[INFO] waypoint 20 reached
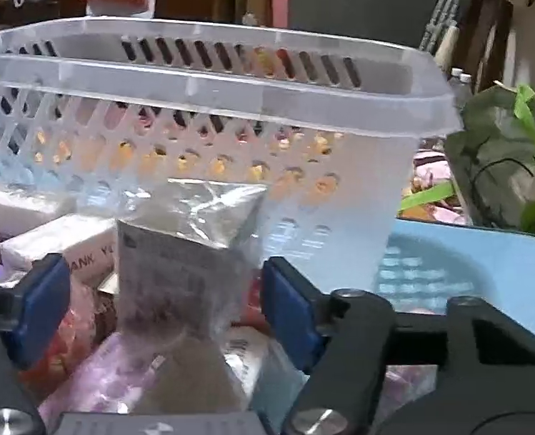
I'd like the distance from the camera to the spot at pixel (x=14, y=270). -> 19.2 centimeters.
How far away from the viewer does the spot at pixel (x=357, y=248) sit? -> 25.9 centimeters.
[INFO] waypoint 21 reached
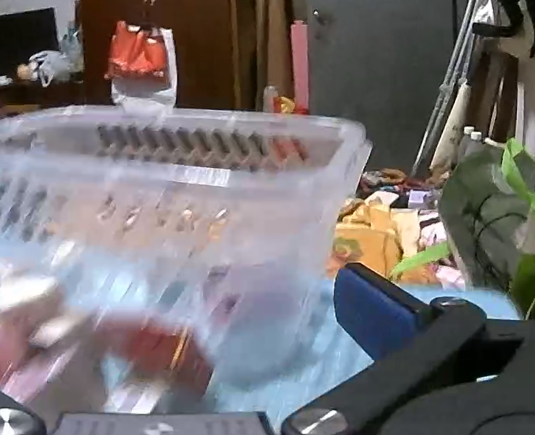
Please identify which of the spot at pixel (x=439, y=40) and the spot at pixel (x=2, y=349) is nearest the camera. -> The spot at pixel (x=2, y=349).
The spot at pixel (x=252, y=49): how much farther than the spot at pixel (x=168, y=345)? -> 234.6 centimeters.
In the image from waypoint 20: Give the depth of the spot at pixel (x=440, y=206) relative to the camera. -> 87.5 centimeters.
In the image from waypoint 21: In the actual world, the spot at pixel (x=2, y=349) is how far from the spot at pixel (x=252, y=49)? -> 255.6 centimeters.
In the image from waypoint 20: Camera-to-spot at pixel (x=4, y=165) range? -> 27.7 centimeters.
